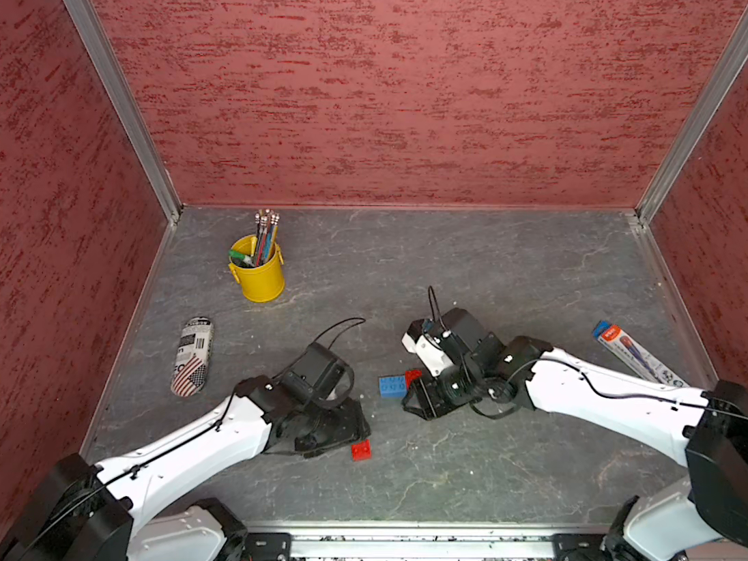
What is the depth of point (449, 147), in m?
1.122
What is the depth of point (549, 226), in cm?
121.1
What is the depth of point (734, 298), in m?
0.968
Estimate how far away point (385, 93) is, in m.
1.005
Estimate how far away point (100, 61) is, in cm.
93.8
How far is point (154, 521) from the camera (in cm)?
56.5
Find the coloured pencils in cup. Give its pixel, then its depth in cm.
(267, 221), 97.0 cm
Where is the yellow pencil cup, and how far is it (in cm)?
(265, 282), 103.6 cm
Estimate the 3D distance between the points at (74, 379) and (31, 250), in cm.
25.7
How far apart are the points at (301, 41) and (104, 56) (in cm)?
37.5
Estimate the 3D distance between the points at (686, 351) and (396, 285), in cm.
62.4
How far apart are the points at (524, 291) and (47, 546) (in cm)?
90.6
